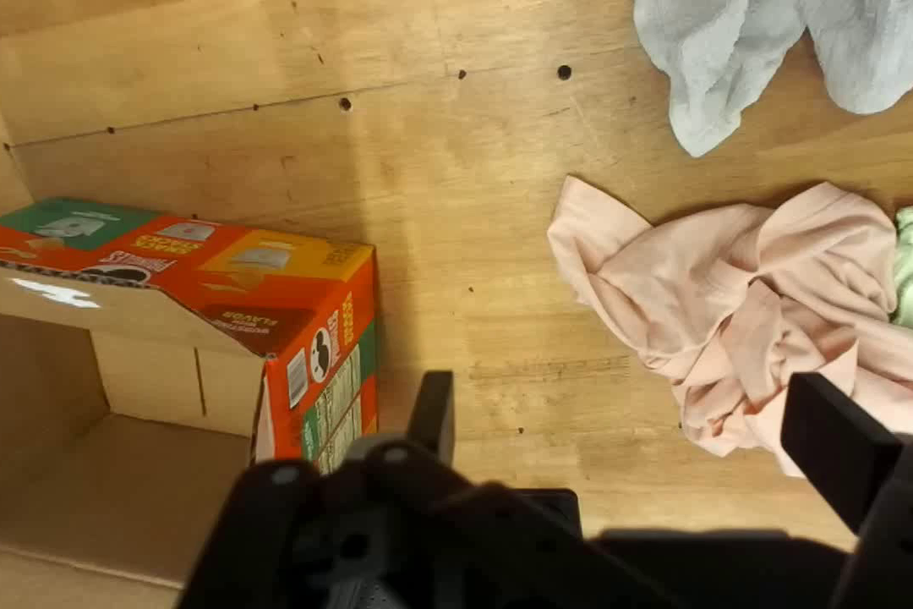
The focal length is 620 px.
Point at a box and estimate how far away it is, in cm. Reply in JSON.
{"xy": [177, 326], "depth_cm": 30.2}
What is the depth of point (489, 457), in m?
0.576
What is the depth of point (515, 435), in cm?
56.0
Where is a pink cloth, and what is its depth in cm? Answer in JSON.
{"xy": [744, 293], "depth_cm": 40.4}
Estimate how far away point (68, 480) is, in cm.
53.6
